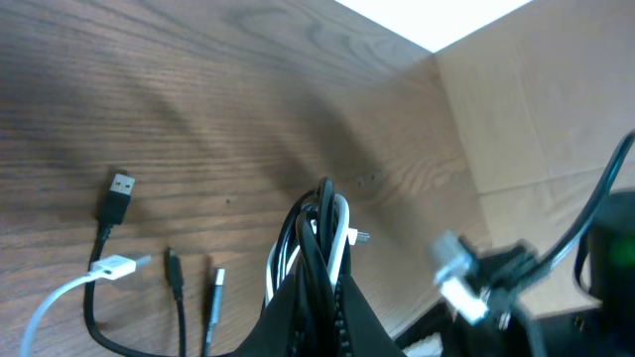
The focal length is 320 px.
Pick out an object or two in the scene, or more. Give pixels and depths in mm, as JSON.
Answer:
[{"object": "black USB plug", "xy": [120, 186], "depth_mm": 224}]

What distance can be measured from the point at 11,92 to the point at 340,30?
1.474ft

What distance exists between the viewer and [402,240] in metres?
0.501

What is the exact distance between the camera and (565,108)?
72.8 cm

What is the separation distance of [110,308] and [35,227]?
66mm

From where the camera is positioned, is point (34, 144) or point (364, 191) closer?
point (34, 144)

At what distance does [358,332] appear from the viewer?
6.2cm

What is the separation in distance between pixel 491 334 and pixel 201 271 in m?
0.211

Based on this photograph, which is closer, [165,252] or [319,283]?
[319,283]

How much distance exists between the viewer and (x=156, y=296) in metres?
0.224

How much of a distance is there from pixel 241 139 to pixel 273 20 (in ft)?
0.603

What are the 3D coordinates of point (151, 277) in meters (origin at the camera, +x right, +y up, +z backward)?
(-0.118, -0.069, -0.225)

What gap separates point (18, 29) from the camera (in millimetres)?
205

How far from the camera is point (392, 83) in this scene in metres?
0.635

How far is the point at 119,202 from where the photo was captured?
0.722 feet

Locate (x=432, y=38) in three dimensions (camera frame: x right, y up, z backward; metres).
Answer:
(0.282, 0.354, -0.804)

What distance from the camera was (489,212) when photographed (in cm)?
85.5
